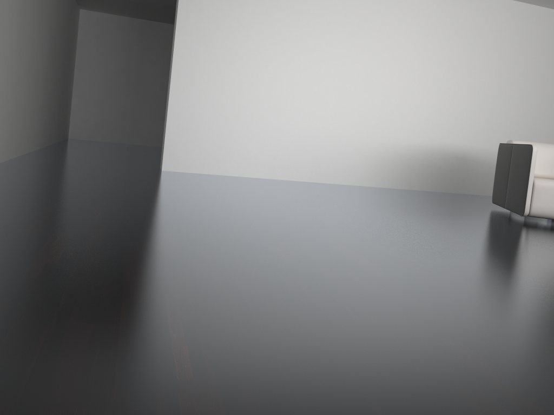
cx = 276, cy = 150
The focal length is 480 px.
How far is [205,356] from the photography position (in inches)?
44.4

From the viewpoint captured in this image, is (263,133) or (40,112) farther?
(40,112)

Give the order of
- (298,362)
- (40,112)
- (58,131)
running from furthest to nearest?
(58,131) → (40,112) → (298,362)

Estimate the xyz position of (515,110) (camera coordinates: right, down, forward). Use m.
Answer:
(3.07, -0.52, 6.15)

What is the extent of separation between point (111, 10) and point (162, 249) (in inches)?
280

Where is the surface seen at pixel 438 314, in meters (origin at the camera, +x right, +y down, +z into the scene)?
(0.54, 0.55, 1.58)

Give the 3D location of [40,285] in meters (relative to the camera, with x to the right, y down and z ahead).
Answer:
(-0.73, 0.41, 1.46)

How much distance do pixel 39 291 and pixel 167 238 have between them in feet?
2.68

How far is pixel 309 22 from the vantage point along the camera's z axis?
17.3ft

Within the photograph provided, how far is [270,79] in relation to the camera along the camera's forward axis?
5196 millimetres

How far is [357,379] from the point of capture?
1096mm

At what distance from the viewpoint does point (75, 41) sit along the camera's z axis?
8075mm

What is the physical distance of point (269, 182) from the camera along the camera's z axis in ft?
16.0

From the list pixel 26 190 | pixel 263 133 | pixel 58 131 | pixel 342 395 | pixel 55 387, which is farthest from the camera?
pixel 58 131

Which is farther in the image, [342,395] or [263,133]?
[263,133]

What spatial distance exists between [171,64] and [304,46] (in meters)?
1.47

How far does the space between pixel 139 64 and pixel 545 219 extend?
692 centimetres

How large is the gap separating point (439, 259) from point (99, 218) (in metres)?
1.72

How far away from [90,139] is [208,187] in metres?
5.23

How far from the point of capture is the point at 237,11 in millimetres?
5043

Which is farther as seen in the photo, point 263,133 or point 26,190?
point 263,133

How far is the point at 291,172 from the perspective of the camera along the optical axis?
17.5 ft

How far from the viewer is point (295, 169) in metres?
5.35
